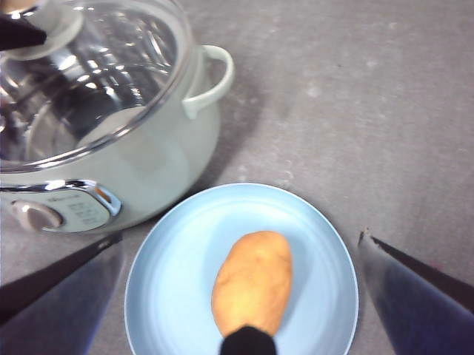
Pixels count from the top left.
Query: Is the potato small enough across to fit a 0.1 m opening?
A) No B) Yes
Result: B
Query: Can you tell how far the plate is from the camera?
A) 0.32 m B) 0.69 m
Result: A
